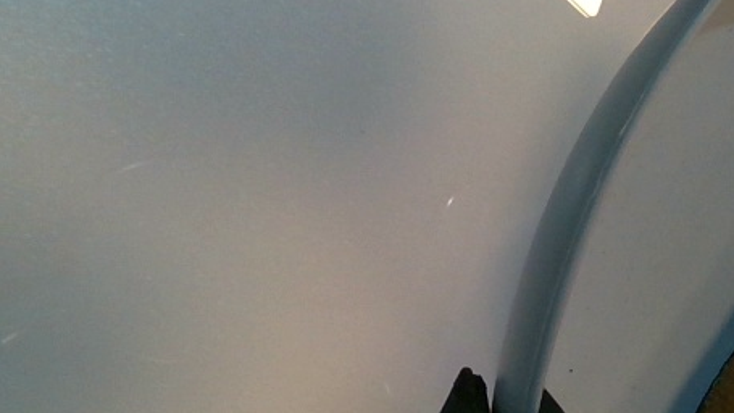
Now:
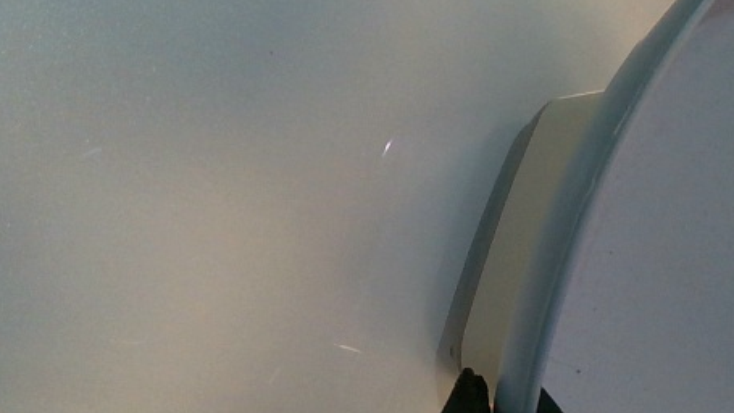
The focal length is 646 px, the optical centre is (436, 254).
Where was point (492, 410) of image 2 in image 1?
on the gripper
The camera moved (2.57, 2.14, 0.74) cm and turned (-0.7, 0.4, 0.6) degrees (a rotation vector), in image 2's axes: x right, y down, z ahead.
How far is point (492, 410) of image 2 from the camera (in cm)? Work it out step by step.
Match in image 1: it moves with the camera, so can't triangulate
Depth ≈ 8.8 cm
